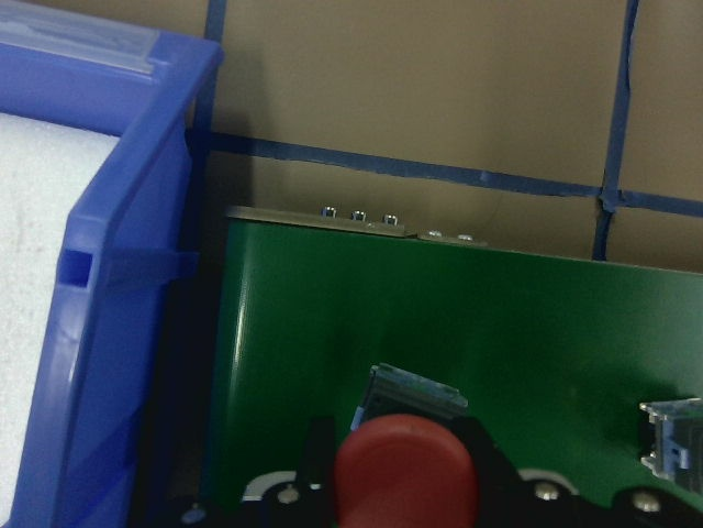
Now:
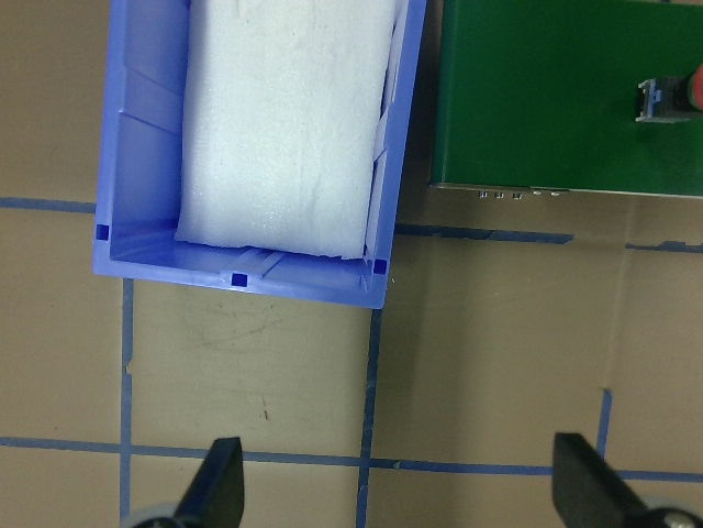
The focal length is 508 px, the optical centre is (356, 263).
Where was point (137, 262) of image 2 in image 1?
out of view
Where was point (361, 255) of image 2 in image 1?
out of view
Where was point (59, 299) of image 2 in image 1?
out of view
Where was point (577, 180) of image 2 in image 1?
out of view
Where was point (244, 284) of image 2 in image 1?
out of view
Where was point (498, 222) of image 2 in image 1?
out of view
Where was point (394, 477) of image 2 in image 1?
out of view
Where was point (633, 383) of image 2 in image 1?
out of view
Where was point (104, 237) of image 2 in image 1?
out of view
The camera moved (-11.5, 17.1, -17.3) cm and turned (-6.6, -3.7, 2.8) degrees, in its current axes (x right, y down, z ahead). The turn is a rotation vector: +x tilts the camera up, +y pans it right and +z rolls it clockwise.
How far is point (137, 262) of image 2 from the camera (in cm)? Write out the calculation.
In image 1: out of view, so can't triangulate
Depth ≈ 34.8 cm
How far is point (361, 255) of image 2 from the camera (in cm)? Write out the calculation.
In image 1: out of view, so can't triangulate
Depth ≈ 44.9 cm
